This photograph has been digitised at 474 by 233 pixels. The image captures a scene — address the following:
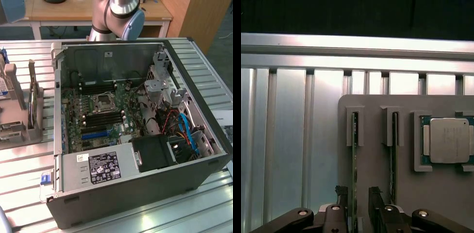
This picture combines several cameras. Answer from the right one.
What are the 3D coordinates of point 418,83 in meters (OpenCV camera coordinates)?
(0.065, -0.035, 0.207)

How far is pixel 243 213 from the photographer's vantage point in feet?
0.629

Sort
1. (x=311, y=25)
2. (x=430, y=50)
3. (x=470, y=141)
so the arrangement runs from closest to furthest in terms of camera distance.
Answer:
1. (x=470, y=141)
2. (x=430, y=50)
3. (x=311, y=25)

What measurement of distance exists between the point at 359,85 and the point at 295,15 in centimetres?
104.5

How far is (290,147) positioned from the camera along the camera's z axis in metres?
0.197

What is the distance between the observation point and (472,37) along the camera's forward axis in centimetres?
109.4

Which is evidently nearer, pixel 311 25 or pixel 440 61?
pixel 440 61

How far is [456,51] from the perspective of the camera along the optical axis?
0.209 m

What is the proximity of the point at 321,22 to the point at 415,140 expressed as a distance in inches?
41.10

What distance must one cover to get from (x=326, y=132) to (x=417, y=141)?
0.091 meters

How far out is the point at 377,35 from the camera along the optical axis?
1.056 metres

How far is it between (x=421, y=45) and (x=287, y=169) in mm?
194

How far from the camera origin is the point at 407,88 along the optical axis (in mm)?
204

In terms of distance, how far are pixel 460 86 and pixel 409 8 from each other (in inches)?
41.59

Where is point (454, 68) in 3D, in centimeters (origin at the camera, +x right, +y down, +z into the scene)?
(10.4, -5.1, 20.9)

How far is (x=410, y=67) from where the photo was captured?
0.206 metres

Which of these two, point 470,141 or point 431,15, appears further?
point 431,15

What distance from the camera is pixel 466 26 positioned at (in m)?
1.096

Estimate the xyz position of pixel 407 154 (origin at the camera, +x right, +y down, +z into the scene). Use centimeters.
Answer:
(5.0, 3.8, 19.3)

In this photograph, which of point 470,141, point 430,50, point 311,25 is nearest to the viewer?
point 470,141

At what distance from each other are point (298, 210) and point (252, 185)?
4.89 inches

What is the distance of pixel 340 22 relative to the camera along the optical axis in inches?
41.33
